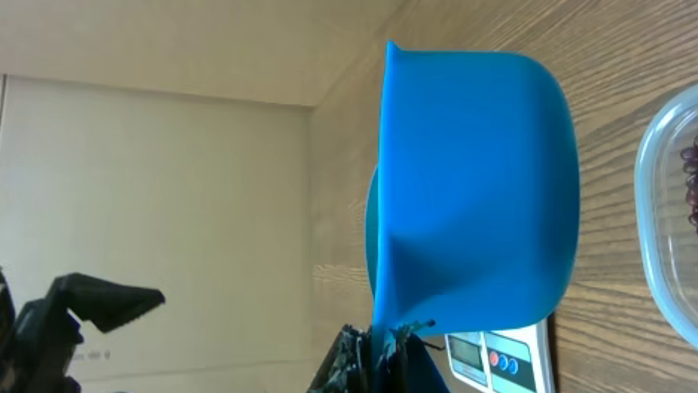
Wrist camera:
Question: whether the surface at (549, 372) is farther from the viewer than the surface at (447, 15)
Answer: no

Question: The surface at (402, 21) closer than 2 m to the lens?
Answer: yes

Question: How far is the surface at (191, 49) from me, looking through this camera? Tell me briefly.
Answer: Along the camera's viewing axis, the surface at (191, 49) is 0.803 m out.

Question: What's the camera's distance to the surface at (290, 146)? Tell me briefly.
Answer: The depth of the surface at (290, 146) is 1.130 m.

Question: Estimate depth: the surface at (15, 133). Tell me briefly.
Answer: The distance from the camera to the surface at (15, 133) is 0.903 m.

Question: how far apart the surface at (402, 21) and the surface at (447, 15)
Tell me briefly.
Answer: The distance separating the surface at (402, 21) and the surface at (447, 15) is roughly 0.136 m.

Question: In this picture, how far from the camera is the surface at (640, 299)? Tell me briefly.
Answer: The estimated depth of the surface at (640, 299) from the camera is 0.294 m.

